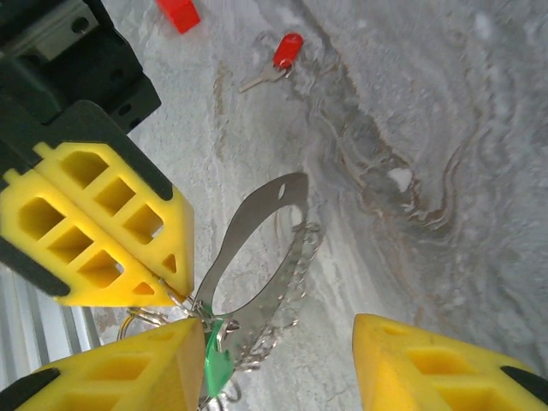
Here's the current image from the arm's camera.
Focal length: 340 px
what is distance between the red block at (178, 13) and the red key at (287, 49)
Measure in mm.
137
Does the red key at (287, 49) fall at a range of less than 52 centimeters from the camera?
yep
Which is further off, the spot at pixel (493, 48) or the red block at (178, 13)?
red block at (178, 13)
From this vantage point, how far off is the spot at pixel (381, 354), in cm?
7.0
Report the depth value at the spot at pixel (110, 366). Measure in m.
0.071
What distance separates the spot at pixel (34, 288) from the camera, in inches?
12.4
